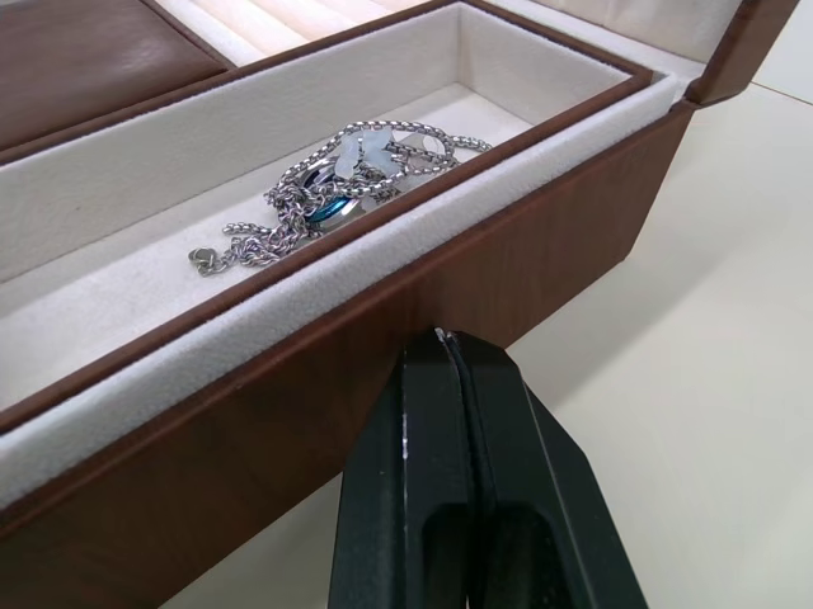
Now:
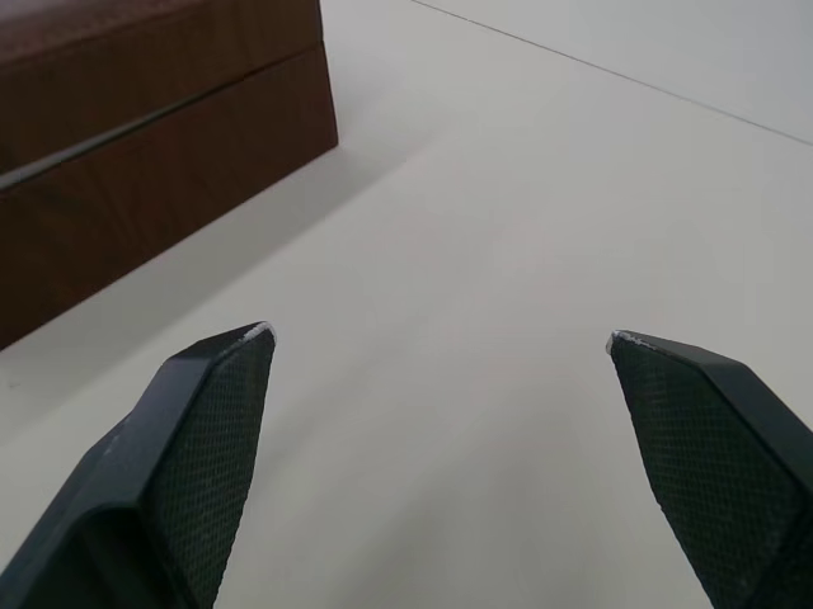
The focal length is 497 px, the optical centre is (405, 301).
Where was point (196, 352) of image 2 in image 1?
on the gripper
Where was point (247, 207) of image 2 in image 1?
hidden
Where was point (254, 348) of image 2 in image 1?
on the gripper
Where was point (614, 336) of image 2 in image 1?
on the gripper
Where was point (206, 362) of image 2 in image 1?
on the gripper
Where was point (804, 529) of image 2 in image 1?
on the gripper
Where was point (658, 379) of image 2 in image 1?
on the gripper
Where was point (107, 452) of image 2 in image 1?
on the gripper
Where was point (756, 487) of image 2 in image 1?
on the gripper
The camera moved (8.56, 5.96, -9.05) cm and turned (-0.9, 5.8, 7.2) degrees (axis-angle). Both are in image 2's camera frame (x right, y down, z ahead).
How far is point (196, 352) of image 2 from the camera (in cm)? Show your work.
Same point in image 1: it moves with the camera, so can't triangulate
Depth by eye ~ 7.7 cm
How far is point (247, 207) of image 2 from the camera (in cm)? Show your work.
Same point in image 1: hidden, so can't triangulate
Depth by eye ~ 21.8 cm
